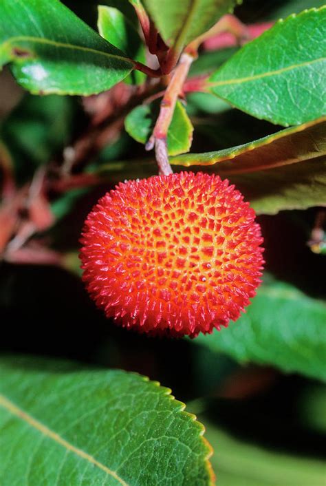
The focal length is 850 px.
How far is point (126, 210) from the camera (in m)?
0.101
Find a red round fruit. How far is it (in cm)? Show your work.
Position in the image: (172, 253)
Opposite edges: (80, 257), (262, 250)
Size in the image = sqrt((262 - 80)**2 + (257 - 250)**2) = 182 px
Real size ~ 2.2 cm
Depth = focal length * real size / size in the image = 850 * 2.2 / 182 = 10.3 cm
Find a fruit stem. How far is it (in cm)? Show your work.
Position in the image: (168, 114)
Opposite edges: (159, 172), (185, 52)
Size in the image = sqrt((185 - 159)**2 + (172 - 52)**2) = 123 px
Real size ~ 1.5 cm
Depth = focal length * real size / size in the image = 850 * 1.5 / 123 = 10.4 cm
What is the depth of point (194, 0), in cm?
9.3
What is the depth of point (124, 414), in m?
0.114
